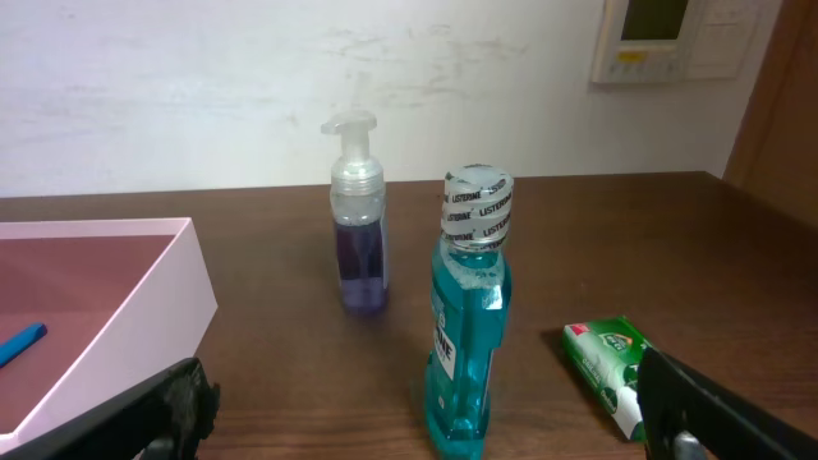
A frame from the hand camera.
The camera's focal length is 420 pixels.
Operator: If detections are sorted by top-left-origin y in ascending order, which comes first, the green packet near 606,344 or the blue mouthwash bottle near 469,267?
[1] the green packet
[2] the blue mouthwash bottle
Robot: [2]
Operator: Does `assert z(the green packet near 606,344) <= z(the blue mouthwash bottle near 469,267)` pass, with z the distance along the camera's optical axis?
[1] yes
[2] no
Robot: [2]
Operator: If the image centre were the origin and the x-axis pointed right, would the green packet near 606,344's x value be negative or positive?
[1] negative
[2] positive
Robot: [2]
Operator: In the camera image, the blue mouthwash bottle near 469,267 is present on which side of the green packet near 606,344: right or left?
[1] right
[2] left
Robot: [2]
